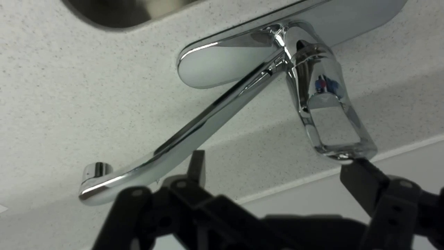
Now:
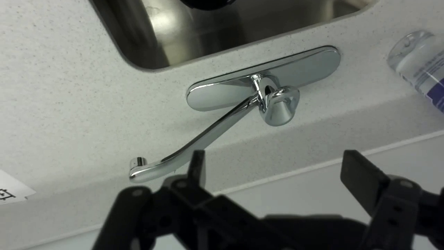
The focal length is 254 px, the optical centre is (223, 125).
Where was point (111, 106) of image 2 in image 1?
[71, 89]
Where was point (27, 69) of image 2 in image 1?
out of view
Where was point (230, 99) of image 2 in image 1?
[241, 68]
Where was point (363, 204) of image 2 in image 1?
on the gripper
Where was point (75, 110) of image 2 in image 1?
[22, 98]
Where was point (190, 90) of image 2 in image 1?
[182, 57]
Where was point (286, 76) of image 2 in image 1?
[325, 24]
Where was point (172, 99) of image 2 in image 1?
[157, 73]
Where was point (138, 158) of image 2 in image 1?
[98, 165]
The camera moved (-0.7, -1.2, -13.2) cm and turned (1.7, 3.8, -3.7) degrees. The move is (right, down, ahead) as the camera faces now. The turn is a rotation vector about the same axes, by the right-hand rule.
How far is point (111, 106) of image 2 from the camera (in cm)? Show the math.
In image 1: (71, 89)
Lens distortion: small
With the camera's turn undone = (71, 89) rotated by (-1.7, -3.8, 3.7) degrees = (50, 85)
Shift in x = 50 - 111 = -61 px
Pixels from centre = 50 - 223 = -173 px
Depth = (focal length · move right - pixels from centre · move ahead) / shift = (254 · (-0.7) - (-173) · (-13.2)) / (-61) = (-177.8 - 2283.6) / (-61) = -2461.4 / (-61) = 40.4 cm
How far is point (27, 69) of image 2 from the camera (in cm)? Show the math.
In image 1: out of view, so can't triangulate
Depth by eye ≈ 33.9 cm
